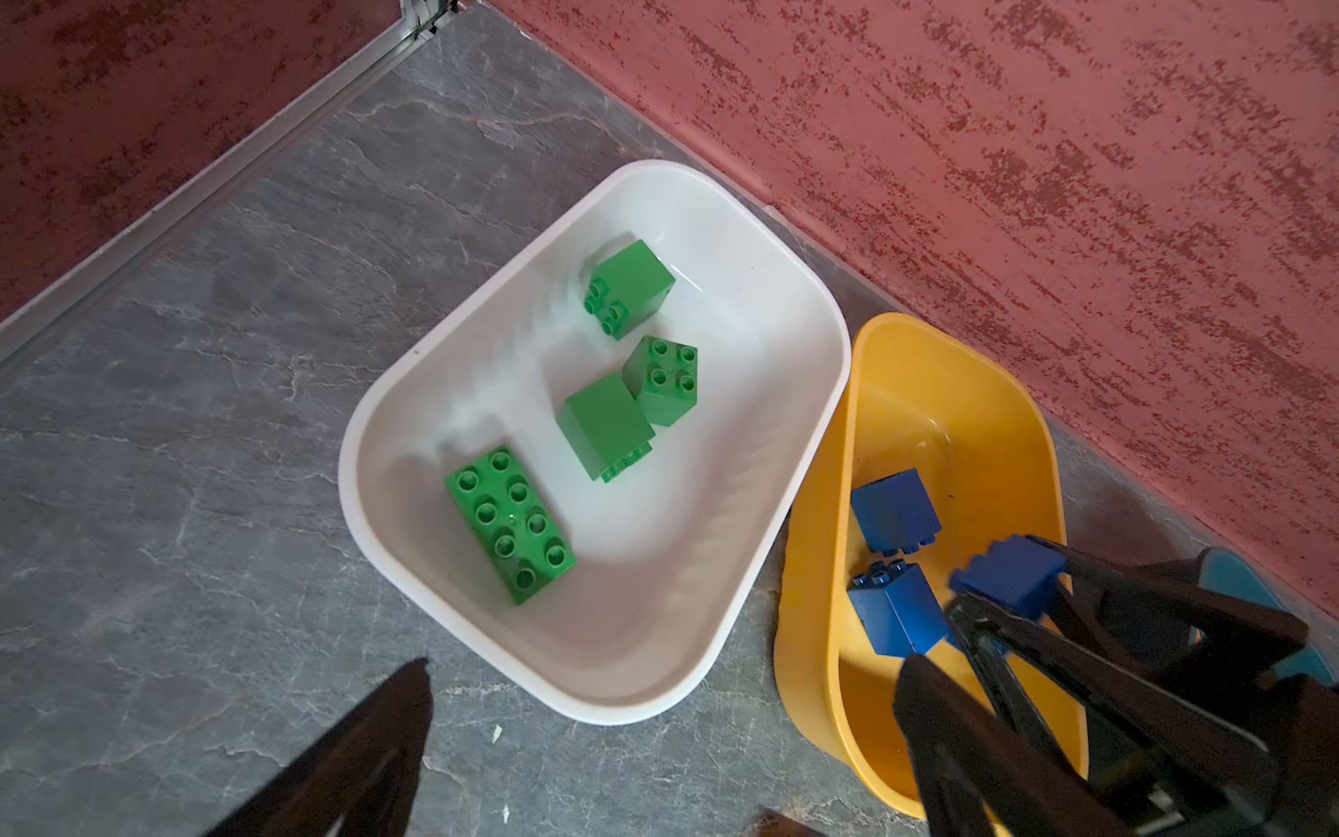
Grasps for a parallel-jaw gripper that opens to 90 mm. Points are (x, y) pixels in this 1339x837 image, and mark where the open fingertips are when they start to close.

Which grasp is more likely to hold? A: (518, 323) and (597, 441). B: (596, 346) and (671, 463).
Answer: B

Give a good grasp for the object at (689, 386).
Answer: [[597, 367], [665, 453]]

